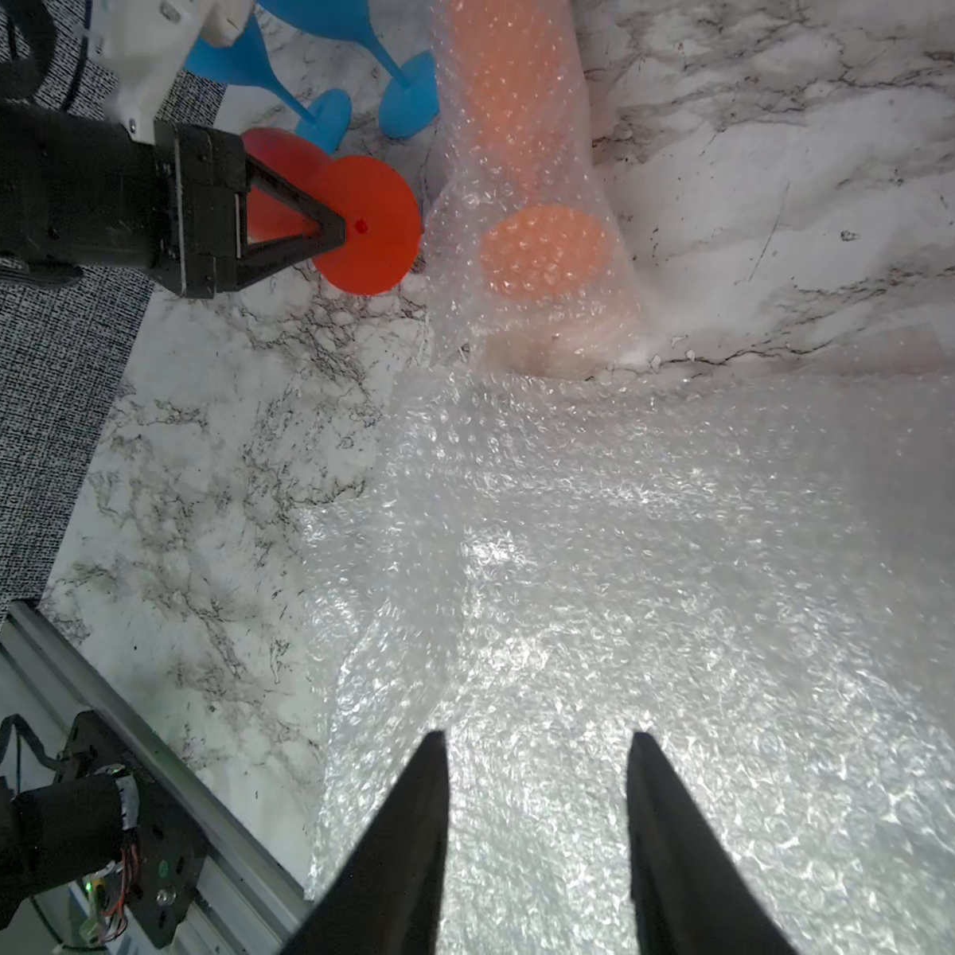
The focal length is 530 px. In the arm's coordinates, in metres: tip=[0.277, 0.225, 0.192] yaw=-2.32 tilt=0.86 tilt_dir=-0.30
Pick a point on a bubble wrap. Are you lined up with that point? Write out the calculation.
Bubble wrap: pixel (533, 283)
Where the gripper would land if lowered straight down: (714, 686)
Offset right in the image ≈ -0.061 m
Offset up in the image ≈ 0.179 m
Image right, in the arm's axes = (cos(yaw), sin(yaw)) = (cos(-2.32), sin(-2.32)) = (-0.681, -0.732)
Image up, in the arm's axes = (-sin(yaw), cos(yaw)) = (0.732, -0.681)
Move = offset right × image right + offset up × image up = -0.061 × (-0.681, -0.732) + 0.179 × (0.732, -0.681) = (0.173, -0.077) m
Goal = tip + move = (0.277, 0.225) + (0.173, -0.077) = (0.450, 0.148) m
Distance to move = √(0.173² + (-0.077)²) = 0.189 m
Lined up (within 0.02 m)? 0.189 ≥ 0.02, so no
